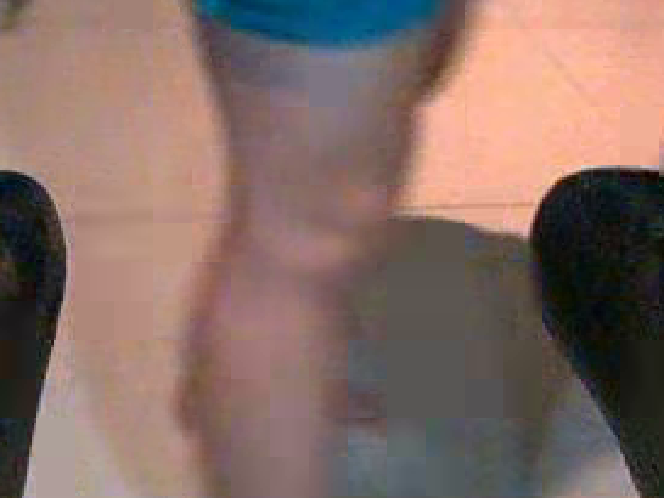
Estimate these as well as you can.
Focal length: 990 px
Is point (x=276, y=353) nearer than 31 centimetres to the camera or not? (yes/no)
No
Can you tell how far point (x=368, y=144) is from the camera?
Its depth is about 53.3 centimetres.
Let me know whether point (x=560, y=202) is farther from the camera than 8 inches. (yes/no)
No
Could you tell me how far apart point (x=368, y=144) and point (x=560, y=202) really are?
42.6 centimetres or so.
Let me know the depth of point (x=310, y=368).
Somewhere near 60.0 centimetres.
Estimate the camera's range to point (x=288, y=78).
Looks like 50.6 centimetres.
